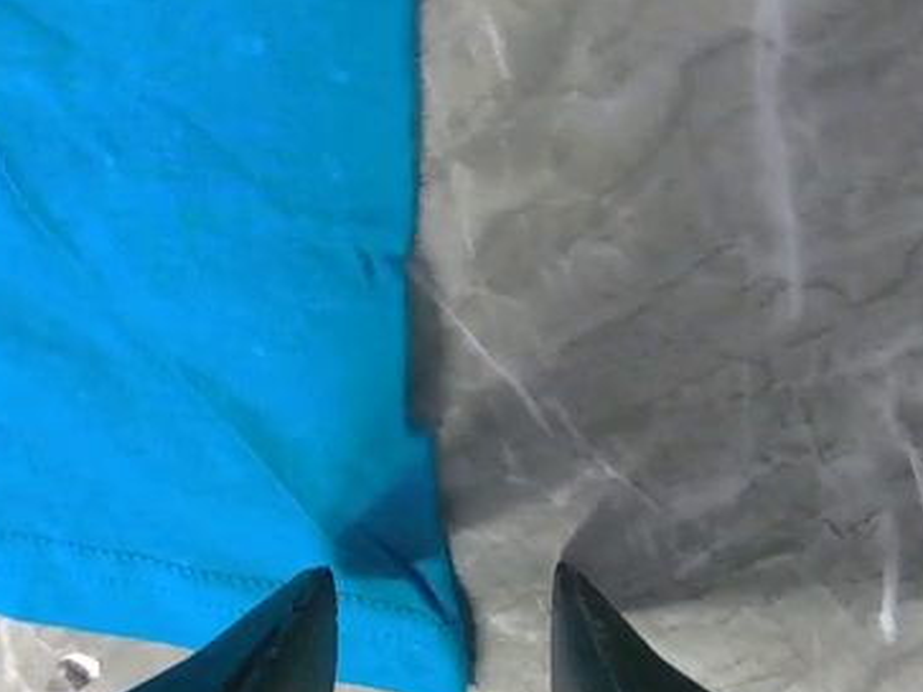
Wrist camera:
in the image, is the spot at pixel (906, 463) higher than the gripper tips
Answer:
Yes.
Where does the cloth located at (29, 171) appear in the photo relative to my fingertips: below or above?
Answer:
Above.
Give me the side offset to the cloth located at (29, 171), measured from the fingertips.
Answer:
Left: 5.0 cm.
